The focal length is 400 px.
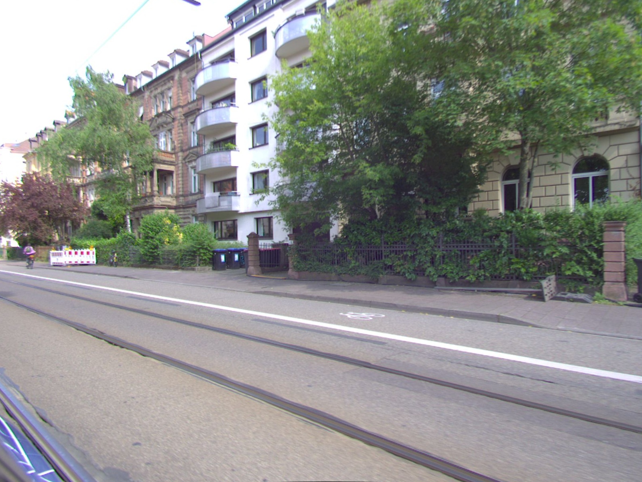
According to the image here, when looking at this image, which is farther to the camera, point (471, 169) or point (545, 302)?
point (471, 169)

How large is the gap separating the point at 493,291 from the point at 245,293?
7312 millimetres

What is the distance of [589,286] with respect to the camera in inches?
347

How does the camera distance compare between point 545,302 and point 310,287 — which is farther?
point 310,287

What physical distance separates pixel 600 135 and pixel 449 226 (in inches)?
281

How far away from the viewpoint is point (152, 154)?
1237 inches

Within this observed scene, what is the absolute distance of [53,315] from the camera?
28.8 feet

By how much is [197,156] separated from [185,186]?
2988 mm

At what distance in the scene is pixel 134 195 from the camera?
3133cm

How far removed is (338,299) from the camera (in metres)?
10.3

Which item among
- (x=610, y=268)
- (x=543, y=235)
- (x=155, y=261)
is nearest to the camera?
(x=610, y=268)

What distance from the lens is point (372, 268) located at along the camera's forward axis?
12.7m

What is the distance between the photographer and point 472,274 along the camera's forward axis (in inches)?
420

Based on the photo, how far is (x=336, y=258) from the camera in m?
14.0

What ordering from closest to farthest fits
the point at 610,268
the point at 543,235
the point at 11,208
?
the point at 610,268 < the point at 543,235 < the point at 11,208

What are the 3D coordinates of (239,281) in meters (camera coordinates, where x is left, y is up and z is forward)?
(3.15, -1.53, 15.66)

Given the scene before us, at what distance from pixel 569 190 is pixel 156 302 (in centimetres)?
1405

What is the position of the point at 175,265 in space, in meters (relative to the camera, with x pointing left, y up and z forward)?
(7.89, -1.31, 22.02)

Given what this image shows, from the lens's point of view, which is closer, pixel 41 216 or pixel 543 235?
pixel 543 235

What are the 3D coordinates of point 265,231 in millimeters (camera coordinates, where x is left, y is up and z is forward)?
(3873, 610, 28172)

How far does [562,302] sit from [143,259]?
22.1 metres

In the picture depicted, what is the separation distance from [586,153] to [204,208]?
885 inches

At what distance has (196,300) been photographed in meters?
11.0
